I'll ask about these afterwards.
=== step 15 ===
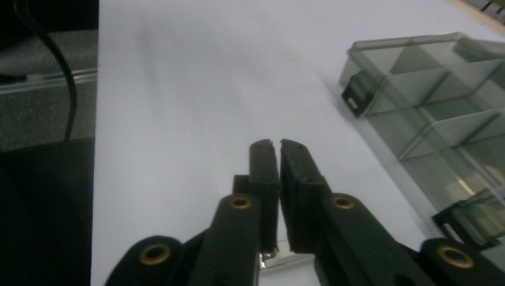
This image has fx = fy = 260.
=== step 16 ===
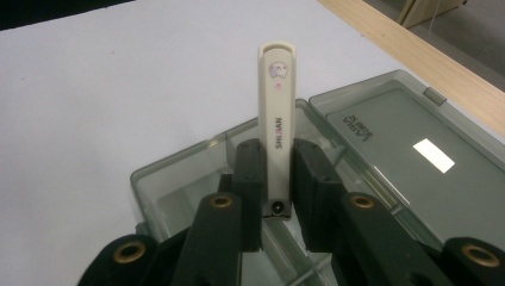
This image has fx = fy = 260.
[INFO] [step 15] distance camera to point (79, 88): 1110 mm.
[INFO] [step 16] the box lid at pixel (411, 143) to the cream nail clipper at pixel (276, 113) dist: 186 mm.
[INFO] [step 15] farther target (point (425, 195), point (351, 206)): Point (425, 195).
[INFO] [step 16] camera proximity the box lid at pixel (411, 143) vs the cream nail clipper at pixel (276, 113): The cream nail clipper.
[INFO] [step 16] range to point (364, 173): 171 mm.
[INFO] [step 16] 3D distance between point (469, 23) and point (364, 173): 1961 mm.
